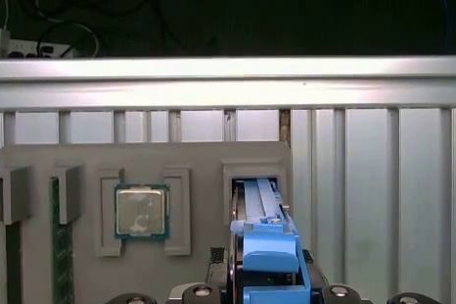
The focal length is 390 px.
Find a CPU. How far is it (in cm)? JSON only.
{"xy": [143, 211], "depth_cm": 26.0}
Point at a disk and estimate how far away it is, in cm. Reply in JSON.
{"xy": [268, 251], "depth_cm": 12.7}
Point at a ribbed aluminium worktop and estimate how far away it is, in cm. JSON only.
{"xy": [420, 199], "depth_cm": 28.5}
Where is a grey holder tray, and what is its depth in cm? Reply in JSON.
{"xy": [196, 159], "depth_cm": 27.3}
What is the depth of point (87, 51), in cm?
110.5
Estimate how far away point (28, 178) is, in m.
0.267
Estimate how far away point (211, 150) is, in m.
0.275
